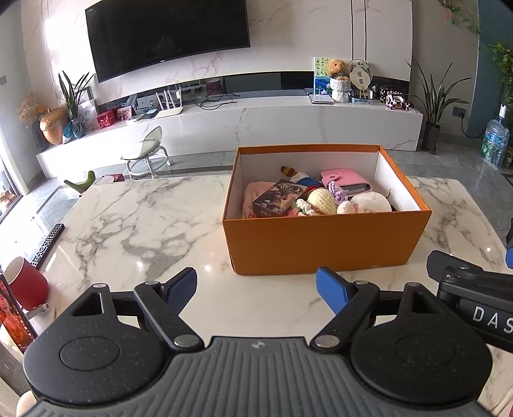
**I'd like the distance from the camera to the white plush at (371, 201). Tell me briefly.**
Depth: 14.3 inches.

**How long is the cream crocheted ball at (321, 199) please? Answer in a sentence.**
My estimate is 1.7 inches.

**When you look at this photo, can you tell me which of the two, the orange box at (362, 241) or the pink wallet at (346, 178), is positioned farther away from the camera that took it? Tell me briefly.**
Looks like the pink wallet.

